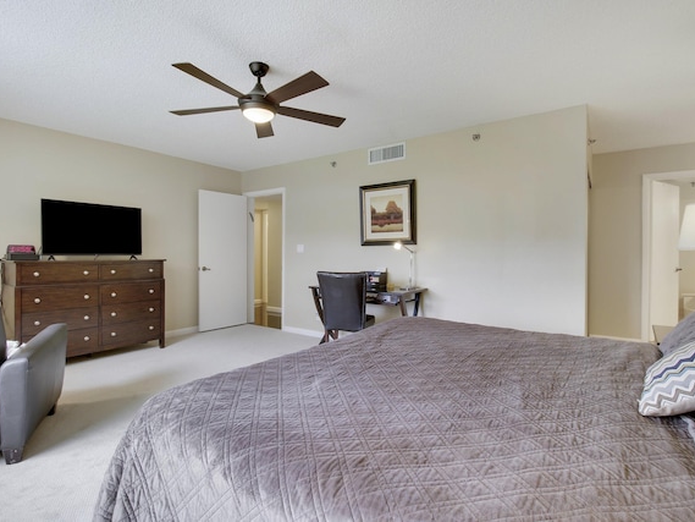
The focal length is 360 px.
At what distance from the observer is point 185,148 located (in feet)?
14.4

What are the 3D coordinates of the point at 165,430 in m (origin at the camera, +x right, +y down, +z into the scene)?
(-0.50, 0.47, 0.97)

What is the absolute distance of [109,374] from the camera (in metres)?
3.18

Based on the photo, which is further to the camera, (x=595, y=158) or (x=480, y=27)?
(x=595, y=158)

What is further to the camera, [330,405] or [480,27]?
[480,27]

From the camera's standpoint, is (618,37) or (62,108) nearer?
(618,37)

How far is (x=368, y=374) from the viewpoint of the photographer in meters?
1.36

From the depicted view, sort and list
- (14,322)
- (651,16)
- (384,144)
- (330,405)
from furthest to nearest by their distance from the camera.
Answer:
(384,144)
(14,322)
(651,16)
(330,405)

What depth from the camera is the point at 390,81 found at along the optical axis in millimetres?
2726

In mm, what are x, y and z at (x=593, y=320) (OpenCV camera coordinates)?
(3090, 755, 4578)

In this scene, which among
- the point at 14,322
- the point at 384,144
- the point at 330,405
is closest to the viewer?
the point at 330,405

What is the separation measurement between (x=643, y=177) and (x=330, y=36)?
4.20 meters

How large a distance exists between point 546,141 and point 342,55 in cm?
210

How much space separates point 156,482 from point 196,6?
7.24ft

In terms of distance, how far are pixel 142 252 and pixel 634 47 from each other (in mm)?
5018

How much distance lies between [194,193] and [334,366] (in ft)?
14.3

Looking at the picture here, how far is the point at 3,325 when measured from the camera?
182 centimetres

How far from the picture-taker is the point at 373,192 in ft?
14.3

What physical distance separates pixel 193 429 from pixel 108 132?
13.3 feet

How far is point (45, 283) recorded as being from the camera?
3.24m

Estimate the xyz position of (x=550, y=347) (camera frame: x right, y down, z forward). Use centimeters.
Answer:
(97, 42, 174)

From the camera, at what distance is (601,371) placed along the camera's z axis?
141 centimetres

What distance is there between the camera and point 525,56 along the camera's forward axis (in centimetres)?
241
